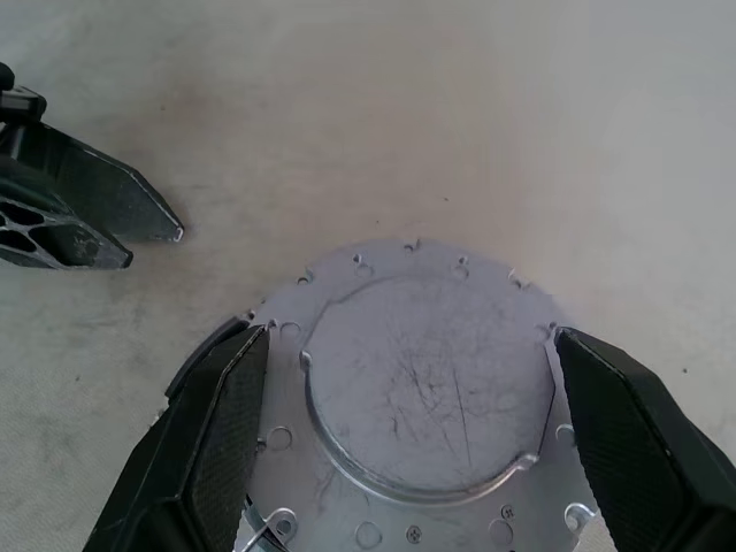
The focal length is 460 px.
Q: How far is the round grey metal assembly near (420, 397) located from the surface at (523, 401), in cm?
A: approx. 2 centimeters
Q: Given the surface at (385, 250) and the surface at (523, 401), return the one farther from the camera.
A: the surface at (385, 250)
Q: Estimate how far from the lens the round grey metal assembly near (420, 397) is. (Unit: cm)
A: approx. 10 centimeters
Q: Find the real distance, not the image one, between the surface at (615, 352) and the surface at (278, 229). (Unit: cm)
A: approx. 13 centimeters
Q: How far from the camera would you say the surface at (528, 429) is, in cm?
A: approx. 9 centimeters
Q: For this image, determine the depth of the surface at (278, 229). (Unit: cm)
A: approx. 18 centimeters
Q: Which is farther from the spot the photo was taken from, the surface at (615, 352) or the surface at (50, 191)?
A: the surface at (50, 191)
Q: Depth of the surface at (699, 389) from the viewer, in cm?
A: approx. 14 centimeters
